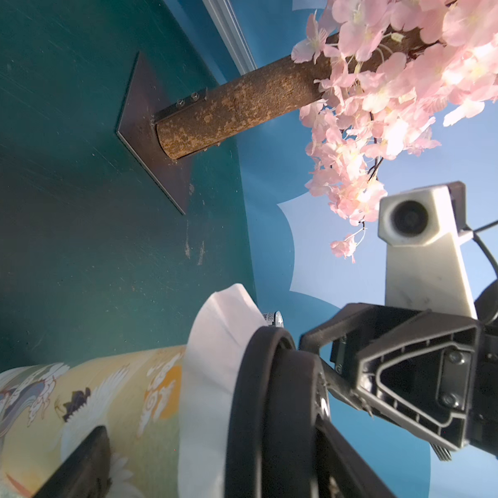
### How far ahead along the tool axis is the dark base plate at [149, 142] from the TCP? No need to be exact.
29 centimeters

### Could you tell me how far to the left or right the dark base plate at [149, 142] is from the fingers? No need to be exact.
7 centimeters left

### How close are the fingertips to the leak-proof paper at [206, 387], distance-wise? No need to be exact.
2 centimeters

